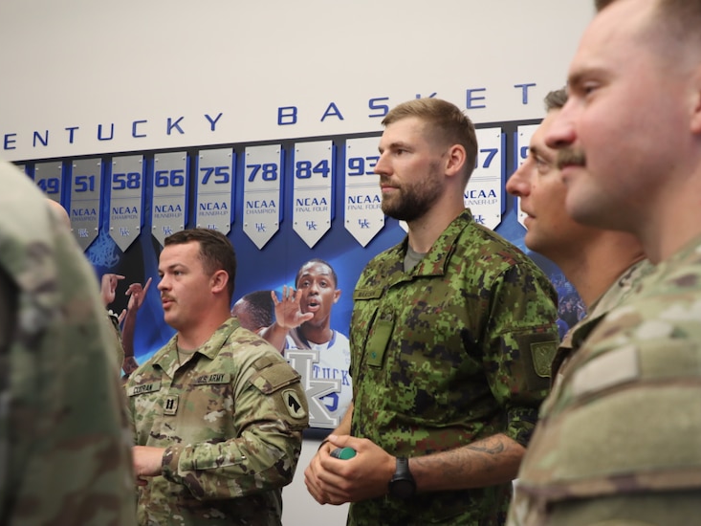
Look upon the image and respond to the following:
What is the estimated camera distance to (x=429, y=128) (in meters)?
2.18

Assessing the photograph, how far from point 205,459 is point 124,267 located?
6.76 ft

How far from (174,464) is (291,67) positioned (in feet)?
7.39

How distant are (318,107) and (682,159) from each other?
294cm

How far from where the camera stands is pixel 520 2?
11.0 feet

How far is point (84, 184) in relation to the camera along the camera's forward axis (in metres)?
4.03

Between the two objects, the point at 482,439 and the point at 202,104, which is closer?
the point at 482,439

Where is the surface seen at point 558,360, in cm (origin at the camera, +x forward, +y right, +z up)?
(124, 33, -16)

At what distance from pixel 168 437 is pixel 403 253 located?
33.7 inches

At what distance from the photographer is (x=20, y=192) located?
0.57m

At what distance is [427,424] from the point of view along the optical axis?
1.82 meters

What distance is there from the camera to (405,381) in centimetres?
185

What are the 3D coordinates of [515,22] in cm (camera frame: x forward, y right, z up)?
(335, 72, 105)

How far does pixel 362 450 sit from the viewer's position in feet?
5.61

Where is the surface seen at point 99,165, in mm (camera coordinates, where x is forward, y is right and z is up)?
(4004, -1321, 512)

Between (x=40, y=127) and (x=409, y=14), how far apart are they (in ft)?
6.99

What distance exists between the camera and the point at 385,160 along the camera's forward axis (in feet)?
7.24

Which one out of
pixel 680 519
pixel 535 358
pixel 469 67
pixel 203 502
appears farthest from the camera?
pixel 469 67

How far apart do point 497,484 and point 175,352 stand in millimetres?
1111

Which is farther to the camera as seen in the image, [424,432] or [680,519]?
[424,432]

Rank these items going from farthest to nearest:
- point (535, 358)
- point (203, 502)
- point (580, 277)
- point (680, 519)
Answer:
point (203, 502) → point (535, 358) → point (580, 277) → point (680, 519)

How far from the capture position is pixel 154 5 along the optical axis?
4.03 m

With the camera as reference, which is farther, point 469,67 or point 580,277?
point 469,67
